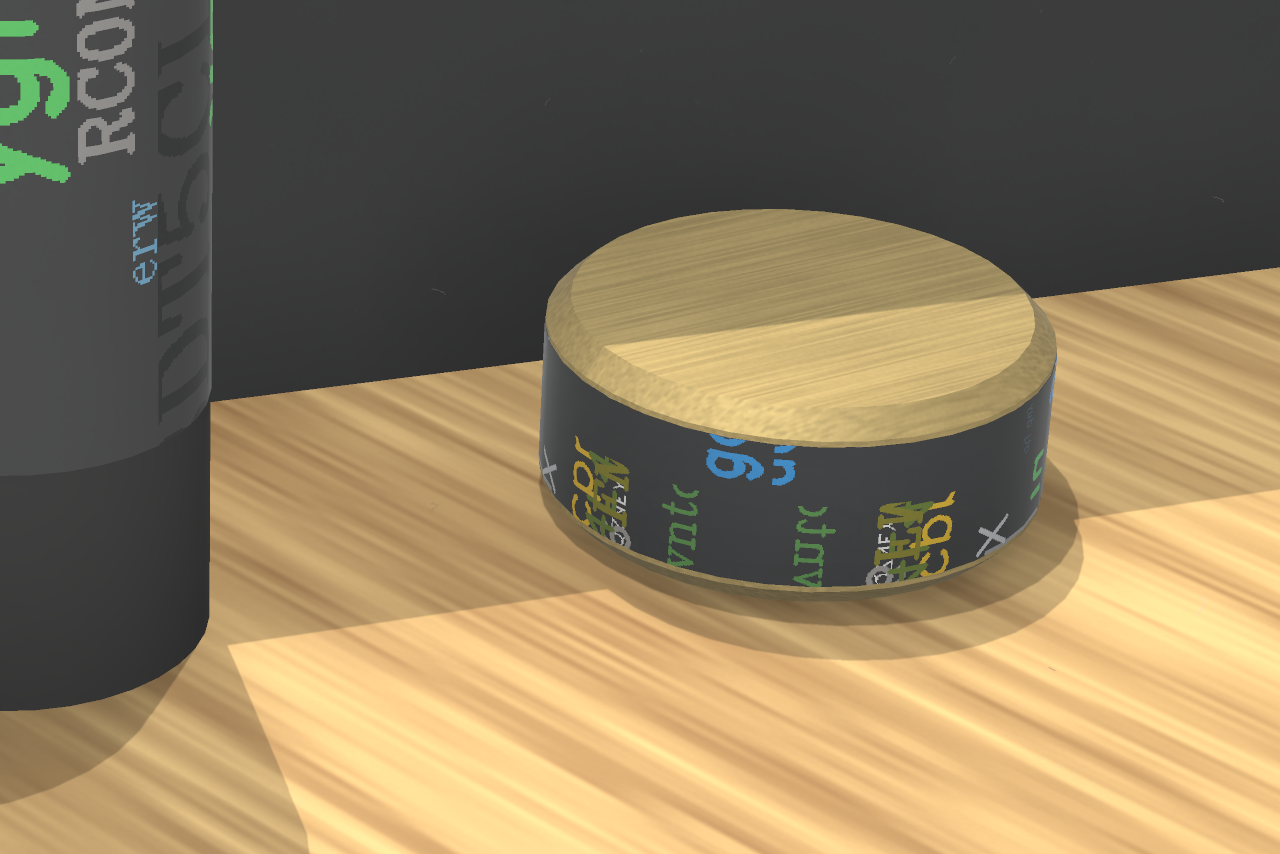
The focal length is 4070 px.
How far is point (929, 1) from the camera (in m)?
0.73
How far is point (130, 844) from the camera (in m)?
0.58
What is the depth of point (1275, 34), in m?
0.76
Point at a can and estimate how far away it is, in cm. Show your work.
Pixel: (795, 404)
Opposite edges: (542, 388), (1049, 422)
Size in the image = √((1049 − 542)² + (422 − 388)²) = 508 px
Actual size ≈ 8.3 cm
Distance from the camera = focal length × actual size ÷ size in the image = 4070 × 8.3 ÷ 508 = 66.5 cm
